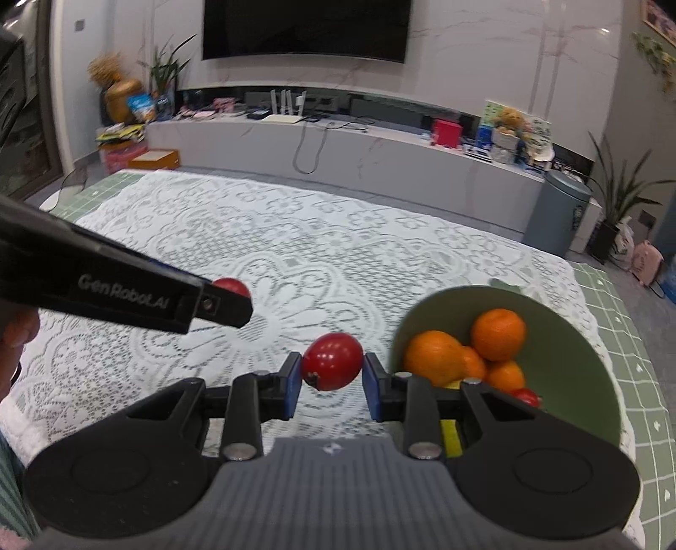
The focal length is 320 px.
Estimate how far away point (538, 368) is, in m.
0.243
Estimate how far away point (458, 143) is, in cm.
147.1
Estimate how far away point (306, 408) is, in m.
0.243
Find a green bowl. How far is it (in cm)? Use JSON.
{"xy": [562, 367], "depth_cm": 22.2}
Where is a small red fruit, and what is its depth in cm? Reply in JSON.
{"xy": [332, 361], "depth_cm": 13.9}
